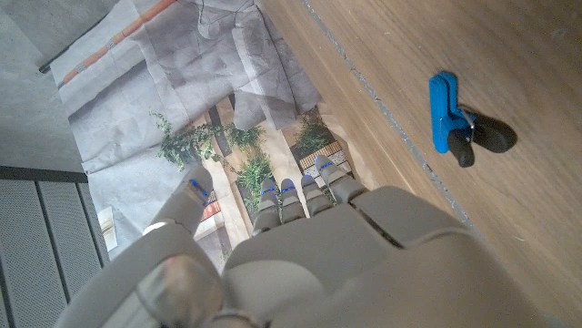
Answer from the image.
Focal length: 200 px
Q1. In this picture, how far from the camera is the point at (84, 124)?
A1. Approximately 0.759 meters.

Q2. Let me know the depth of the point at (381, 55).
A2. Close to 0.239 meters.

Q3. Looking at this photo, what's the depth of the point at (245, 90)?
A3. That's 0.678 meters.

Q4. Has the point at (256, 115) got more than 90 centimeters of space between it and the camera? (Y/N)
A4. N.

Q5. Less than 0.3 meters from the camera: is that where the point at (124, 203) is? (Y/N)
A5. N.

